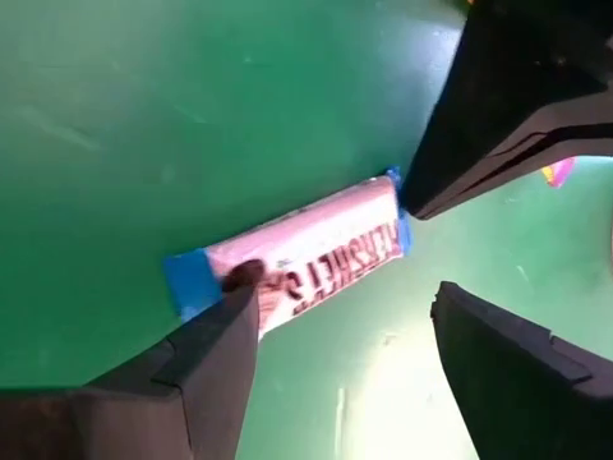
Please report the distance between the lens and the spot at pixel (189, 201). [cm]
around 11.3 cm
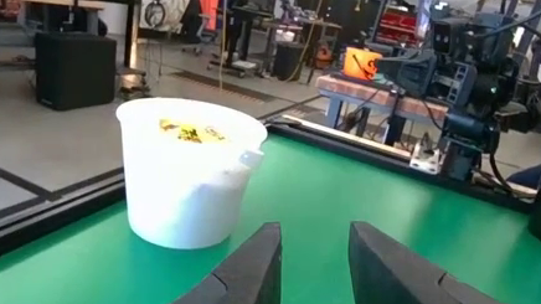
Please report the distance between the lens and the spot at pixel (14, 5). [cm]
around 366.8 cm
